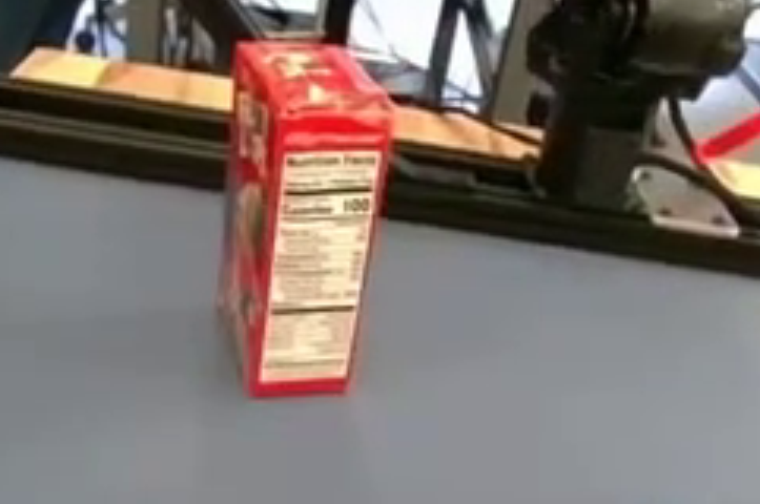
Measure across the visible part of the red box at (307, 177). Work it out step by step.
Real size ≈ 13.2 cm
Opposite edges: (293, 391), (317, 46)
Size in pixels = √((317 - 293)² + (391 - 46)²) = 346 px
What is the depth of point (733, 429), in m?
0.44
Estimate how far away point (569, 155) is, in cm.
55.1
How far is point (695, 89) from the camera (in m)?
0.53
